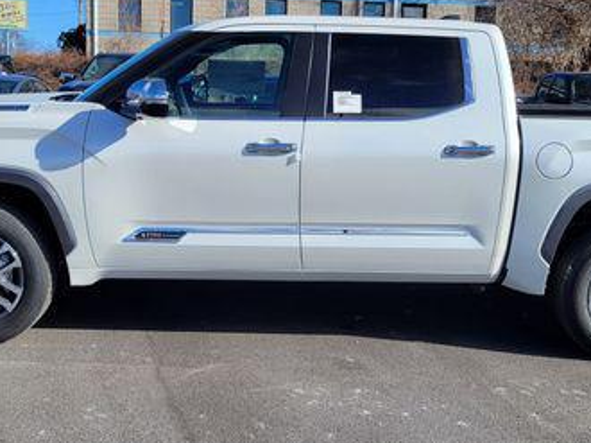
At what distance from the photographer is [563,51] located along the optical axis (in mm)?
27813

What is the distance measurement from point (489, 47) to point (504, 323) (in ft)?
6.22

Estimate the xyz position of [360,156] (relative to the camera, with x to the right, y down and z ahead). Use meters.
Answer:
(0.36, -0.36, 4.66)

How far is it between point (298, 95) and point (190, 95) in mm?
618

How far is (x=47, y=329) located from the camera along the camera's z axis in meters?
5.24

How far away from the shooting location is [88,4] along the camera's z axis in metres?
39.7

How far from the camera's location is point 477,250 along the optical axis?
4795mm

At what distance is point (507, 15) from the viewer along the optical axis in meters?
28.3

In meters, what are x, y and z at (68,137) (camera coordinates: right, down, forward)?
(-1.26, -0.47, 4.69)

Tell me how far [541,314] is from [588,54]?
23.1 metres

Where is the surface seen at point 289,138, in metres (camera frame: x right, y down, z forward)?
(-0.04, -0.46, 4.68)

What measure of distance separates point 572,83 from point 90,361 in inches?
541

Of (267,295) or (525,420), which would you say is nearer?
(525,420)

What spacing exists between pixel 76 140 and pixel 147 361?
129cm

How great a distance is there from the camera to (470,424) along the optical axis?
4.01m

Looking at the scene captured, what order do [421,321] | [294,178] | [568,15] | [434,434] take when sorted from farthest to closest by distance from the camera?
[568,15]
[421,321]
[294,178]
[434,434]

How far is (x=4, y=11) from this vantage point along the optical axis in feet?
198

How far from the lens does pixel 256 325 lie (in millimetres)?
5432

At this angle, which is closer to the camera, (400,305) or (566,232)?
(566,232)

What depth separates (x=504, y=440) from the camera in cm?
386

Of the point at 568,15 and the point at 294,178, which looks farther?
the point at 568,15

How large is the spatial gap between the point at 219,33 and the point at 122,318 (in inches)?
78.0

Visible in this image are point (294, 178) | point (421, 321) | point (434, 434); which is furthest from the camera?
point (421, 321)
